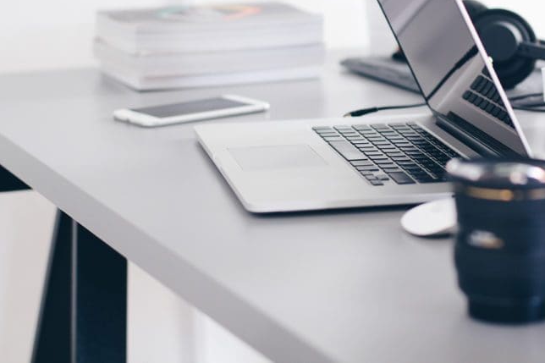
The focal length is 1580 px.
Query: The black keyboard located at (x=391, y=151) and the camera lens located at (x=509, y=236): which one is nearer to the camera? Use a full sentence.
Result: Of the black keyboard located at (x=391, y=151) and the camera lens located at (x=509, y=236), the camera is closer to the camera lens.
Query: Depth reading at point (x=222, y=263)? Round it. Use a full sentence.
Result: In this image, the depth of point (x=222, y=263) is roughly 1.2 m.
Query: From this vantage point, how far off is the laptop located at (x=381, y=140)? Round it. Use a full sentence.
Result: The laptop located at (x=381, y=140) is at a depth of 1.5 m.
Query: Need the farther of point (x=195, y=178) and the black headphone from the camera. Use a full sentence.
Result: Of point (x=195, y=178) and the black headphone, the one sitting further away is the black headphone.
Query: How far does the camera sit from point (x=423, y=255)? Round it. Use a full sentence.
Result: Point (x=423, y=255) has a depth from the camera of 1.2 m.
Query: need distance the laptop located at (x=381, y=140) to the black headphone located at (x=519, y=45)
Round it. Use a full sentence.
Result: Between the laptop located at (x=381, y=140) and the black headphone located at (x=519, y=45), the distance is 0.3 m.
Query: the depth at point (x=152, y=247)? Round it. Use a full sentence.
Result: Point (x=152, y=247) appears at a camera distance of 1.2 m.
